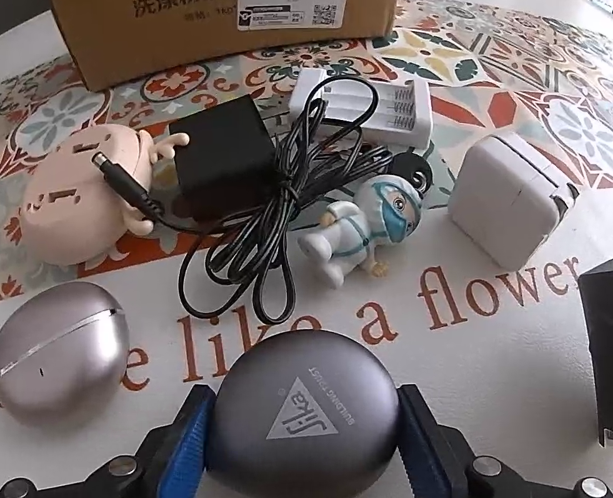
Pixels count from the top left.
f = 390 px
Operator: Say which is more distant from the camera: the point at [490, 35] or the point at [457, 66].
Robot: the point at [490, 35]
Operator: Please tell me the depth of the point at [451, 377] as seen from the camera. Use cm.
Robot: about 12.7 cm
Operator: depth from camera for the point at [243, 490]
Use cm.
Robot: about 8.9 cm
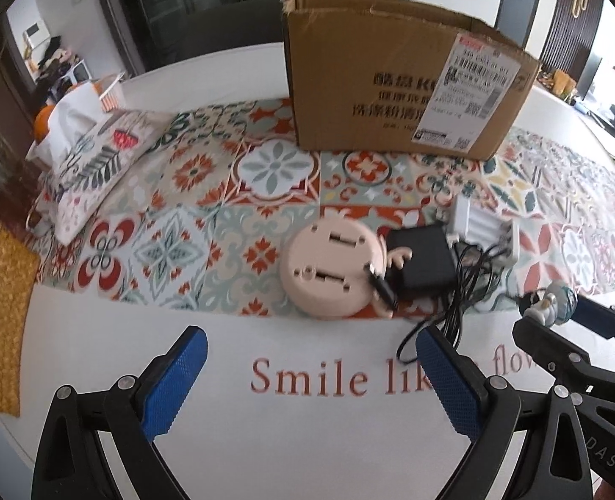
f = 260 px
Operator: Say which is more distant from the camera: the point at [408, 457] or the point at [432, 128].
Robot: the point at [432, 128]
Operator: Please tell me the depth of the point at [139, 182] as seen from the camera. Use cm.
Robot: about 26.5 cm
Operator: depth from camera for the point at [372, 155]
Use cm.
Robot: about 25.6 cm
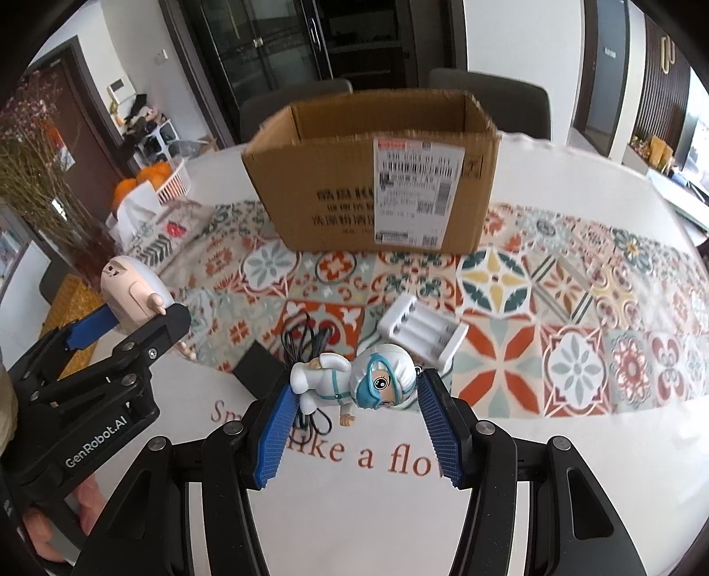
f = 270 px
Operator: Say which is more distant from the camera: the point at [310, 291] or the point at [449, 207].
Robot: the point at [310, 291]
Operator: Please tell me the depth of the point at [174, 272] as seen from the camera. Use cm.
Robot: about 37.8 cm
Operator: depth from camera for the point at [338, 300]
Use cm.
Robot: about 29.4 cm
